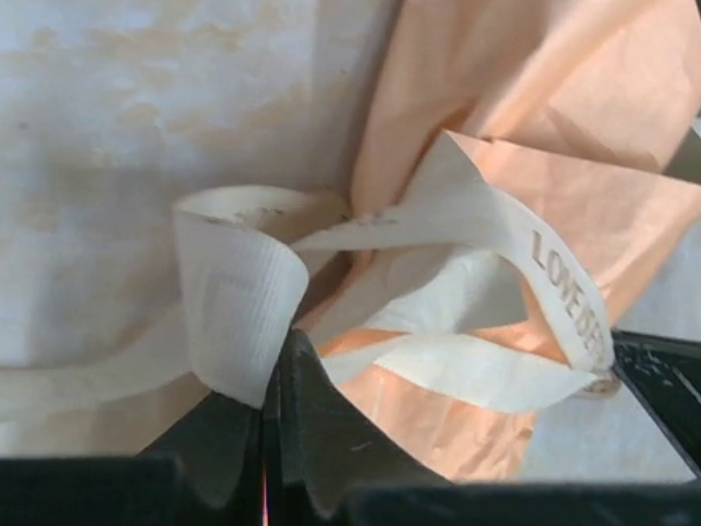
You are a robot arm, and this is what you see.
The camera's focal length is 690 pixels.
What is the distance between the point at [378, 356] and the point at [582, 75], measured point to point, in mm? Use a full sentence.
distance from the point at [378, 356] to the point at [582, 75] is roughly 128 mm

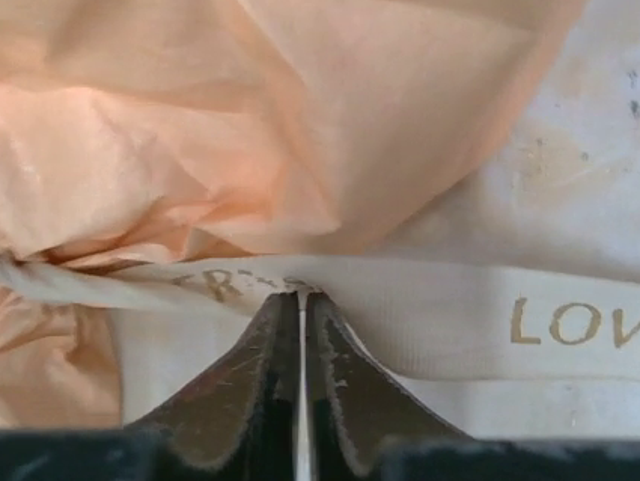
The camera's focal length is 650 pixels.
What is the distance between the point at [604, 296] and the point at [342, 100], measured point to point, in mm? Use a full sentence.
distance from the point at [604, 296] to the point at [342, 100] is roughly 85 mm

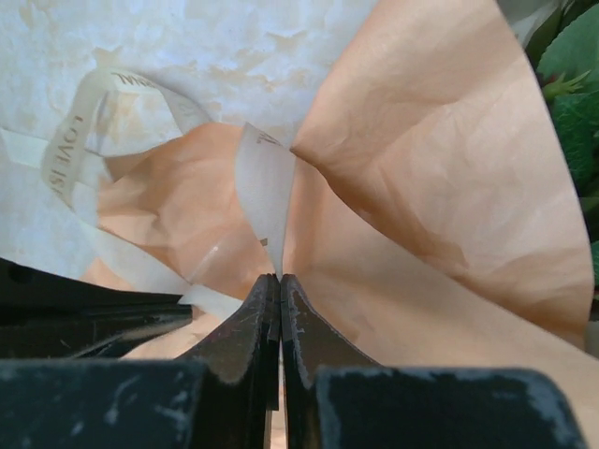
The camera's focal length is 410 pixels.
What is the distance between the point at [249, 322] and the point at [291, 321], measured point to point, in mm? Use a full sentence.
distance from the point at [249, 322] to the point at [291, 321] is roughly 10 mm

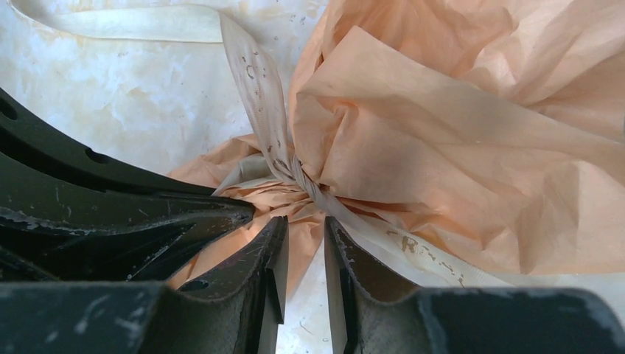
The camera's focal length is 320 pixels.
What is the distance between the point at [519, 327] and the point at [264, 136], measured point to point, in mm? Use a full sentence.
distance from the point at [519, 327] to the point at [264, 136] is roughly 139 mm

